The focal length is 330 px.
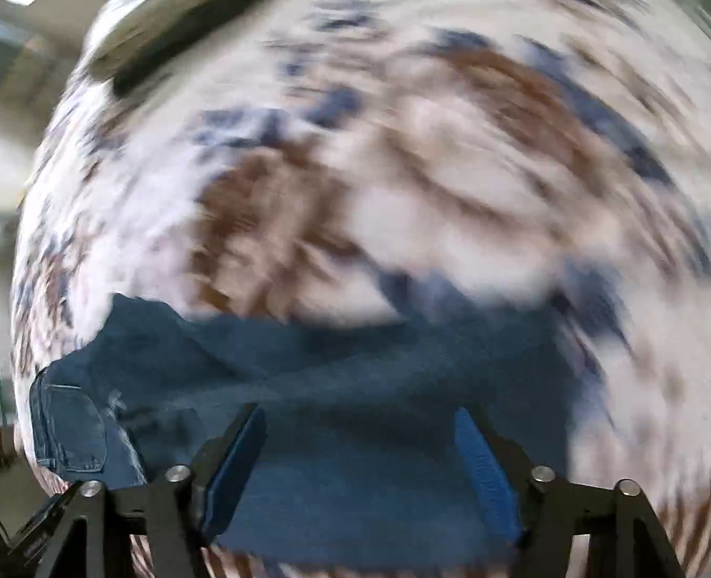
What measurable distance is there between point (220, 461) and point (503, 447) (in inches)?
3.21

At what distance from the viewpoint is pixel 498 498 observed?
0.213 ft

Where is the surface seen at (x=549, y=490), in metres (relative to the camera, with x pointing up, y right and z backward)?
(-0.048, 0.048, -0.057)

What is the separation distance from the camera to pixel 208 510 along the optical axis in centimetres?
5.8

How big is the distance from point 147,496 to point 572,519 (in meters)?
0.10

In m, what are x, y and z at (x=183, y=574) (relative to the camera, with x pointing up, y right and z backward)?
(-0.049, -0.032, -0.034)

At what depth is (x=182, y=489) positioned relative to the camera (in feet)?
0.20

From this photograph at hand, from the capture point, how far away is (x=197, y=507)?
5.7cm

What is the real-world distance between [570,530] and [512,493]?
1.9 cm

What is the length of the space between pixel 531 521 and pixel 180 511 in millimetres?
81

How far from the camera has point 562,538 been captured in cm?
4.1

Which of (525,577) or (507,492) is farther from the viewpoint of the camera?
(507,492)

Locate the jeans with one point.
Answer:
(340, 429)

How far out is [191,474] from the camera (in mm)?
67

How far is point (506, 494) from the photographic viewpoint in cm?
6.1

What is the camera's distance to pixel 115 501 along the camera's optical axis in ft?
0.17
